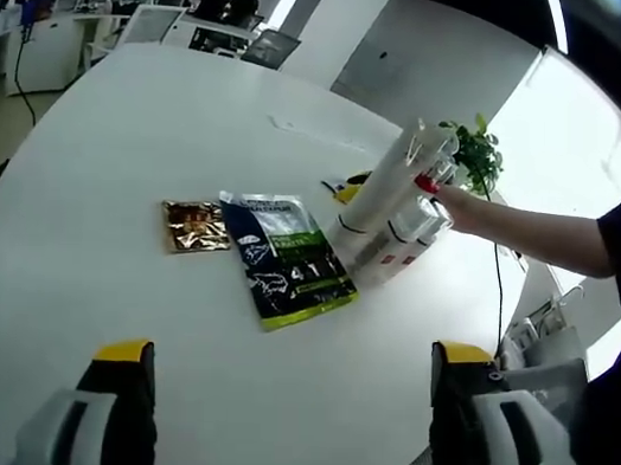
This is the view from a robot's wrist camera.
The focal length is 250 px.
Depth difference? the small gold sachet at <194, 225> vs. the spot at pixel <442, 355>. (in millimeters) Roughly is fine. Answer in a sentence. How much farther the small gold sachet at <194, 225> is than the spot at pixel <442, 355> from the camera: 140 mm.
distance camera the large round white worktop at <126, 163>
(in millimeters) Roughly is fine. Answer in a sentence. Along the camera's viewing axis, the large round white worktop at <126, 163> is 225 mm out.
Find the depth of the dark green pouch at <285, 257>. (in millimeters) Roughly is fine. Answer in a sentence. The range from the camera to the dark green pouch at <285, 257> is 253 mm.
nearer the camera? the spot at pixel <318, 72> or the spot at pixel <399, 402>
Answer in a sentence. Comparing the spot at pixel <318, 72> with the spot at pixel <399, 402>, the nearer to the camera is the spot at pixel <399, 402>.
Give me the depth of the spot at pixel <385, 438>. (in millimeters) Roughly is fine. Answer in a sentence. The depth of the spot at pixel <385, 438> is 168 mm.
